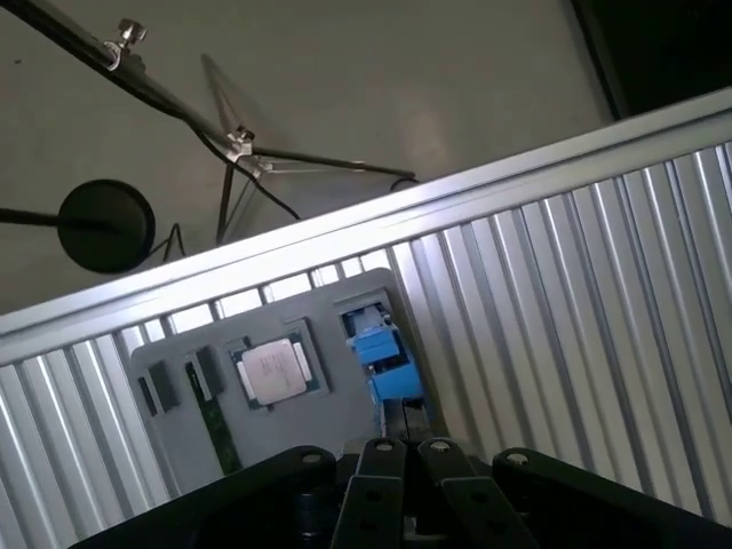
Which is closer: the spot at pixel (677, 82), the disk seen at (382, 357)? The disk seen at (382, 357) is closer.
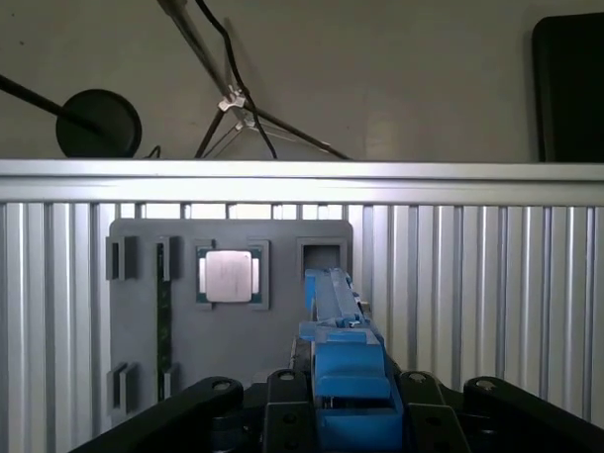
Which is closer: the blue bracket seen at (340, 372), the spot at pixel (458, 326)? The blue bracket seen at (340, 372) is closer.
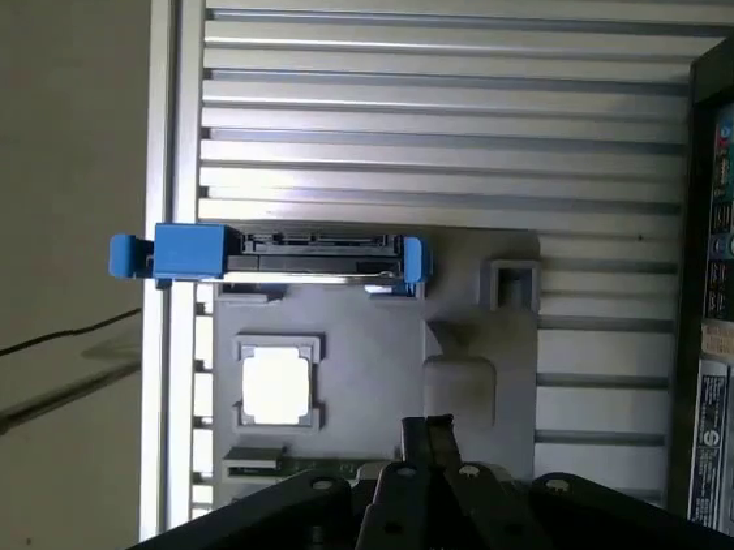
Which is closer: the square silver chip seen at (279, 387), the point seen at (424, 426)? The point is closer.
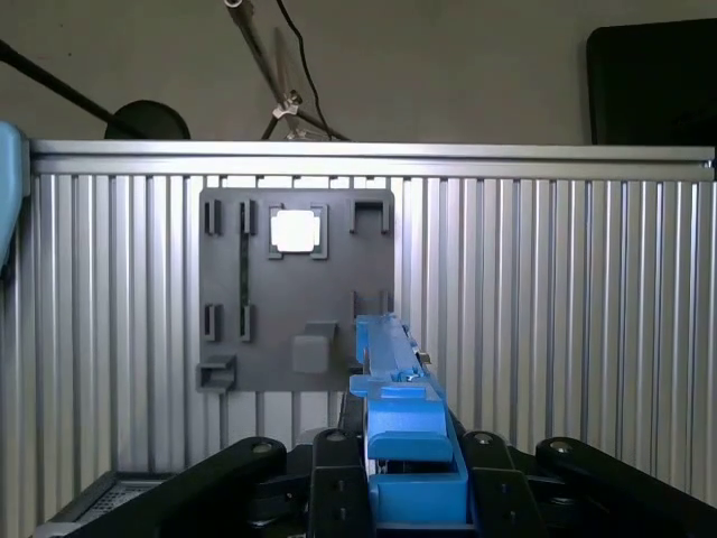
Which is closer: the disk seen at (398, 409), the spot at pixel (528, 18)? The disk seen at (398, 409) is closer.
